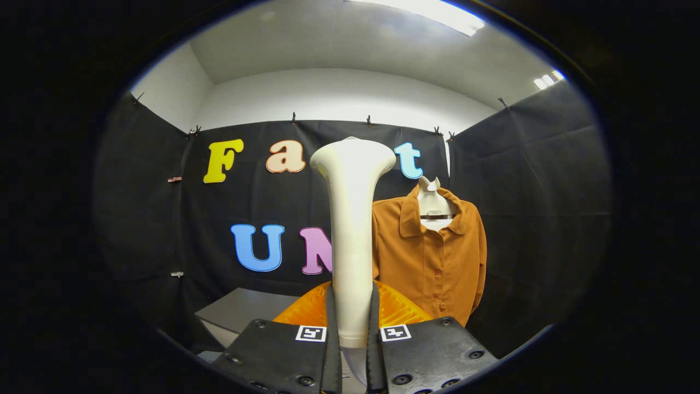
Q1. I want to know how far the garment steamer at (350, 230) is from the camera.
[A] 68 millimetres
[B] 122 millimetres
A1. [B]

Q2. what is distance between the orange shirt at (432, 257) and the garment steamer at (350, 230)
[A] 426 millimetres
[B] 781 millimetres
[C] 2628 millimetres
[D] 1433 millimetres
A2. [A]

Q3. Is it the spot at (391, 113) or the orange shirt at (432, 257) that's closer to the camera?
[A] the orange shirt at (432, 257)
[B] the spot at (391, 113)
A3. [A]

